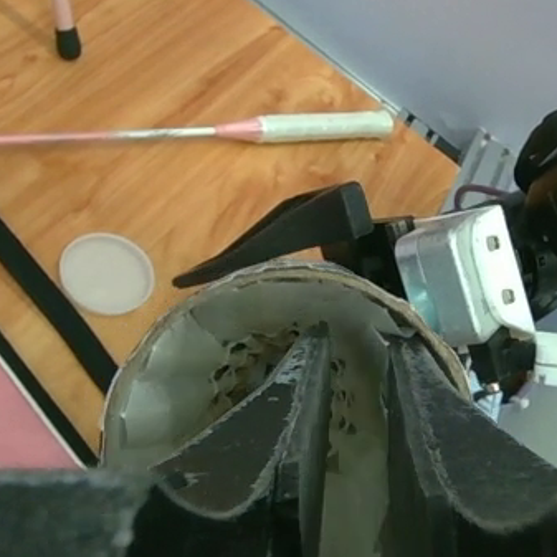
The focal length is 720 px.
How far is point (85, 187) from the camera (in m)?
0.545
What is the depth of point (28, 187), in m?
0.519
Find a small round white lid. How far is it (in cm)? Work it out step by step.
Location: (106, 266)
Edges: (60, 274), (152, 274)
Span in the image = 152 - 60 = 92 px
Real span ~ 6.4 cm
Depth = focal length * real span / span in the image = 720 * 6.4 / 92 = 50.1 cm
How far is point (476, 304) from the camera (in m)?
0.242
